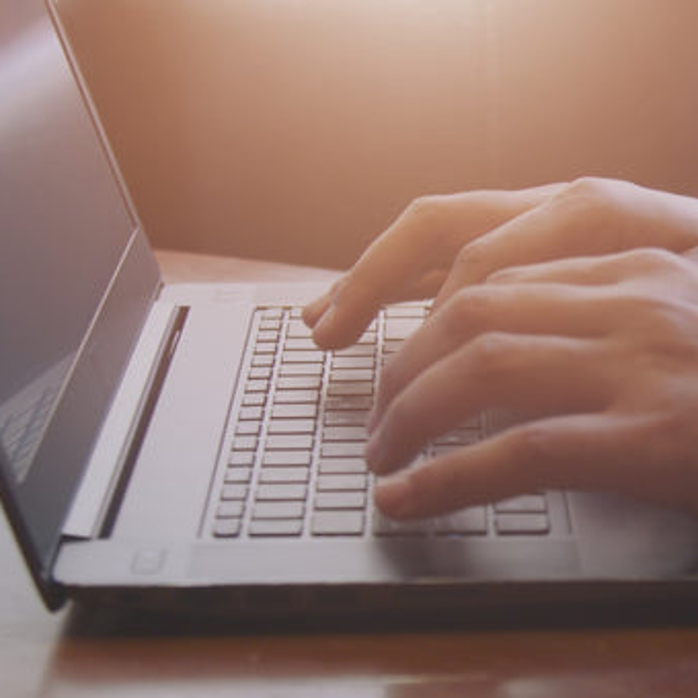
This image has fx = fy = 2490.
How far does the laptop keyboard lie from the point of view of this shot? Measure in cm. No need to be exact. Around 74 centimetres.
